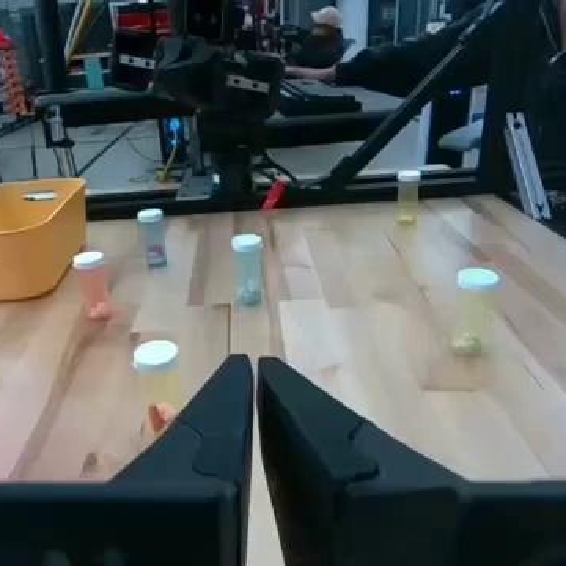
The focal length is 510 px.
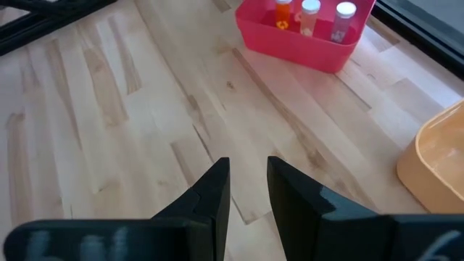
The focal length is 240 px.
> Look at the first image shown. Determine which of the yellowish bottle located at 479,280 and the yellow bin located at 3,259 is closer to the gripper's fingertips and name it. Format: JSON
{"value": "yellowish bottle"}
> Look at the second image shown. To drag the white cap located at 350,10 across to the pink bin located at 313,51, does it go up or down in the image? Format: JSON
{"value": "down"}
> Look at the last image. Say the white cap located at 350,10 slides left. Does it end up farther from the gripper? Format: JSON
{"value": false}
